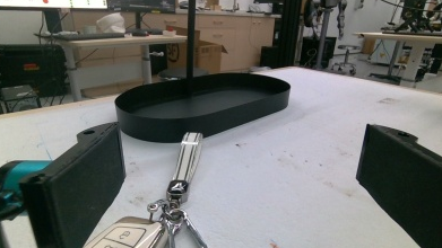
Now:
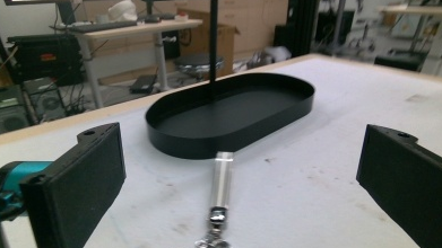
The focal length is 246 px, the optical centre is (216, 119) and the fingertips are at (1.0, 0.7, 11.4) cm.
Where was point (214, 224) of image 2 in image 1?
[172, 196]
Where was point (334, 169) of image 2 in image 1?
[304, 153]
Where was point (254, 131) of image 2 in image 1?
[228, 119]
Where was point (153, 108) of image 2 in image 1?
[124, 96]
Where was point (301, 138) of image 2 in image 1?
[274, 128]
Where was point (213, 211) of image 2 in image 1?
[172, 183]
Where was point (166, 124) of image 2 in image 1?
[138, 111]
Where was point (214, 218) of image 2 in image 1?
[172, 189]
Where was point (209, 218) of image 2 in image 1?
[168, 190]
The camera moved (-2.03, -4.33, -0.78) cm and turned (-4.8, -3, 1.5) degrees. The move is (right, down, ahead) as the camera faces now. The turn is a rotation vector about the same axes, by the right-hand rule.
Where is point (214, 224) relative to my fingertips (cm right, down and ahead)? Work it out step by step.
In image 1: (172, 196)
Lens distortion: small
Corrected for the turn = (172, 196) rotated by (4.8, 3, -1.5) degrees = (188, 174)
Disparity in y = 174 - 224 = -50 px
Pixels from centre = 174 - 119 = 55 px
Depth = (focal length × move down - pixels from centre × move ahead) / disparity = (246 × (-4.33) - 55 × (-0.78)) / (-50) = (-1065.18 - (-42.9)) / (-50) = -1022.28 / (-50) = 20.4 cm
Right of the camera = (x - centre x) × depth / focal length = (214 - 216) × 20.4 / 246 = -0.2 cm
Down from the camera = (y - centre y) × depth / focal length = (224 - 119) × 20.4 / 246 = 8.7 cm
From the fingertips = (right, down, depth) - fingertips = (-0.2, 8.7, 20.4) - (1.0, 0.7, 11.4) = (-1.2, 8.0, 9.0) cm
If I closed now, would that point be between the fingertips? no
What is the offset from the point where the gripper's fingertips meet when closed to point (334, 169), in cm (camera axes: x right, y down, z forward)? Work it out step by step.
In image 1: (304, 153)
Lens distortion: small
Corrected for the turn = (304, 153) rotated by (4.8, 3, -1.5) degrees = (319, 130)
Disparity in y = 130 - 169 = -39 px
Pixels from centre = 130 - 119 = 11 px
Depth = (focal length × move down - pixels from centre × move ahead) / disparity = (246 × (-4.33) - 11 × (-0.78)) / (-39) = (-1065.18 - (-8.58)) / (-39) = -1056.6 / (-39) = 27.1 cm
Right of the camera = (x - centre x) × depth / focal length = (334 - 216) × 27.1 / 246 = 13.0 cm
Down from the camera = (y - centre y) × depth / focal length = (169 - 119) × 27.1 / 246 = 5.5 cm
From the fingertips = (right, down, depth) - fingertips = (13.0, 5.5, 27.1) - (1.0, 0.7, 11.4) = (12.0, 4.8, 15.7) cm
If I closed now, would that point be between the fingertips? no
